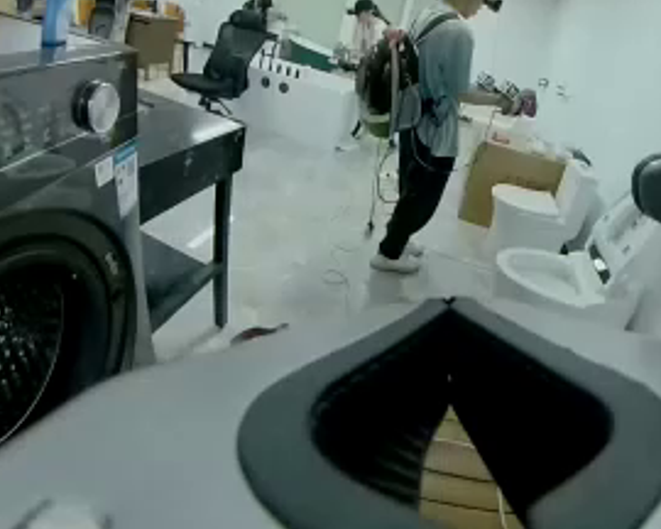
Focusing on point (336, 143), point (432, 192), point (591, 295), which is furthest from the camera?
point (336, 143)

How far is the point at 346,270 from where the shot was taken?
6.799 feet

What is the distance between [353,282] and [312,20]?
13.107ft

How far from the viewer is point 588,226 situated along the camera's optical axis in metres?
1.913

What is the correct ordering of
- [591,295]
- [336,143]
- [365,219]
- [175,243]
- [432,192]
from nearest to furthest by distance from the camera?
1. [591,295]
2. [432,192]
3. [175,243]
4. [365,219]
5. [336,143]

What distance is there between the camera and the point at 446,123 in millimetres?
1401

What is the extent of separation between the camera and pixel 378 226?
8.098 feet

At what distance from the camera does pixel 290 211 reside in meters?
2.460

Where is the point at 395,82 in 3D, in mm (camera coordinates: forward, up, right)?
(1343, 719, 235)

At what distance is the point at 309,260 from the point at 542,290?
1191 millimetres

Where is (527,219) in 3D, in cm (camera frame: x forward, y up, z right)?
(200.1, 21.3, 115.0)

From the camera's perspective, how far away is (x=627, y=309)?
4.255 ft

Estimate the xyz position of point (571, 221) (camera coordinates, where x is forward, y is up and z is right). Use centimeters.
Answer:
(193.0, 17.4, 142.4)

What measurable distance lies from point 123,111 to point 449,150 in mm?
1292

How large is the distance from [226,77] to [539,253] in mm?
2844

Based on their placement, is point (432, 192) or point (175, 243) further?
point (175, 243)

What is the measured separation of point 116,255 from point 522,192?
230.7cm

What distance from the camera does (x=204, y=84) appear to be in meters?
2.876

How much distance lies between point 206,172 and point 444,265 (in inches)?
61.37

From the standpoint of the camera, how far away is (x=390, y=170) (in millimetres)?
3270

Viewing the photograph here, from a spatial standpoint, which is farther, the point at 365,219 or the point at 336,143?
the point at 336,143

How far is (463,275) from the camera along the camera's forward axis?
2133 mm
